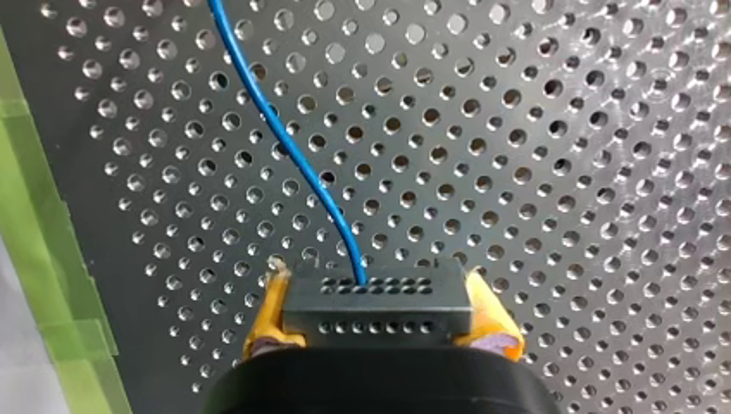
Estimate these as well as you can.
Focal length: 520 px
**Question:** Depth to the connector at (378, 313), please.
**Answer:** 0.120 metres

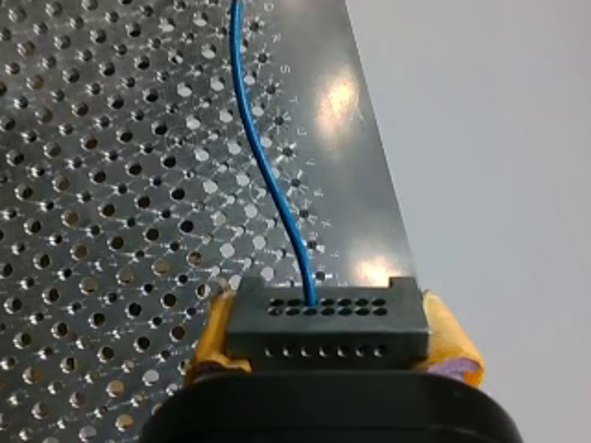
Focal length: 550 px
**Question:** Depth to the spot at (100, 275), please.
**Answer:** 0.321 metres

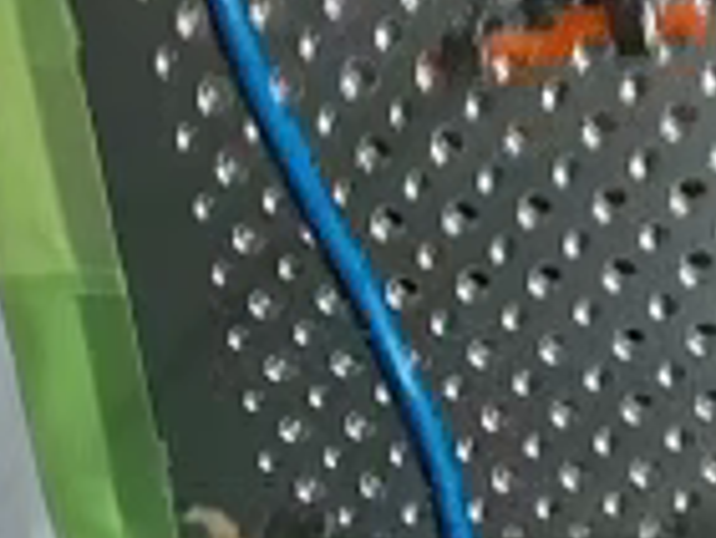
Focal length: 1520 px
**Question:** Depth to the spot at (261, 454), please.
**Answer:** 0.450 metres

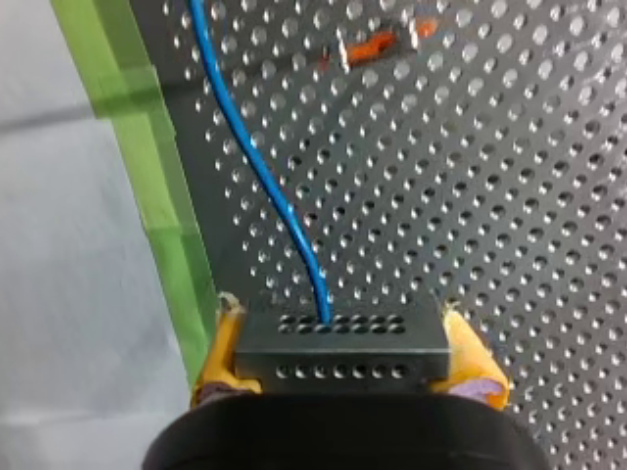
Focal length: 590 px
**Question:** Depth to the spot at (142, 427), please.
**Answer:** 0.493 metres

